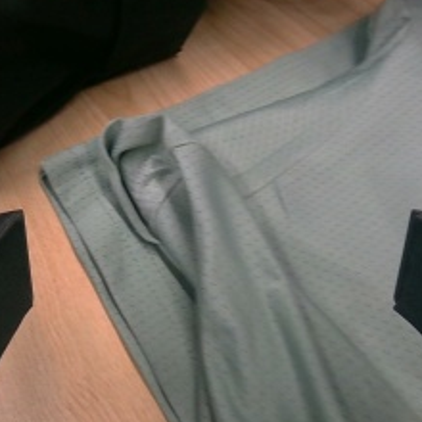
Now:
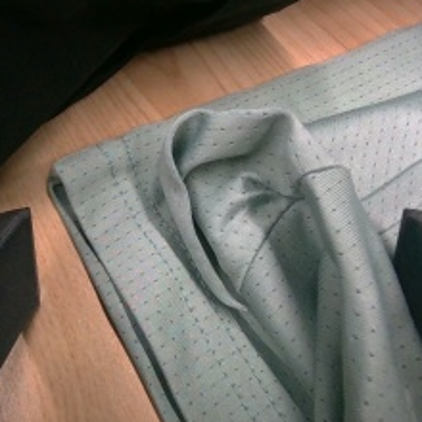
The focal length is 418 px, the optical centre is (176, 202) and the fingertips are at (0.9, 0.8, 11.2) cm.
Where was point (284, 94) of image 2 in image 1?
[199, 106]
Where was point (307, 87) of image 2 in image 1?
[217, 99]
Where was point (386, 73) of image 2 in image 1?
[274, 85]
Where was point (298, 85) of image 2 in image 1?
[210, 99]
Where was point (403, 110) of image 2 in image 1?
[275, 109]
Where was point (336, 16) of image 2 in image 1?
[245, 45]
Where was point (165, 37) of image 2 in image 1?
[101, 72]
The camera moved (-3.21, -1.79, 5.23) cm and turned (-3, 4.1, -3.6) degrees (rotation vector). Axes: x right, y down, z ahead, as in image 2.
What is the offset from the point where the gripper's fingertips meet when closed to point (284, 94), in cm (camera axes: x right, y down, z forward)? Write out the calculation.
Same point in image 1: (199, 106)
Lens distortion: small
Without the rotation = (199, 106) rotated by (3, -4.1, 3.6) degrees = (176, 84)
Parallax in x = 176 - 284 = -108 px
Pixels from centre = 176 - 176 = 0 px
Depth = (focal length * move right - pixels from centre * move ahead) / parallax = (418 * (-3.21) - 0 * 5.23) / (-108) = (-1341.78 - 0) / (-108) = -1341.78 / (-108) = 12.4 cm
Right of the camera = (x - centre x) * depth / focal length = (284 - 176) * 12.4 / 418 = 3.2 cm
Down from the camera = (y - centre y) * depth / focal length = (94 - 202) * 12.4 / 418 = -3.2 cm
From the fingertips = (right, down, depth) - fingertips = (3.2, -3.2, 12.4) - (0.9, 0.8, 11.2) = (2.3, -4.0, 1.2) cm
Is that point where the fingertips would close? no
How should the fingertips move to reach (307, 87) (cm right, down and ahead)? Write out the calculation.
Same point in image 1: (217, 99)
Lens distortion: small
Without the rotation = (217, 99) rotated by (3, -4.1, 3.6) degrees = (194, 78)
Parallax in x = 194 - 307 = -113 px
Pixels from centre = 194 - 176 = 18 px
Depth = (focal length * move right - pixels from centre * move ahead) / parallax = (418 * (-3.21) - 18 * 5.23) / (-113) = (-1341.78 - 94.14) / (-113) = -1435.92 / (-113) = 12.7 cm
Right of the camera = (x - centre x) * depth / focal length = (307 - 176) * 12.7 / 418 = 4.0 cm
Down from the camera = (y - centre y) * depth / focal length = (87 - 202) * 12.7 / 418 = -3.5 cm
From the fingertips = (right, down, depth) - fingertips = (4.0, -3.5, 12.7) - (0.9, 0.8, 11.2) = (3.1, -4.3, 1.5) cm
Is that point where the fingertips would close? no
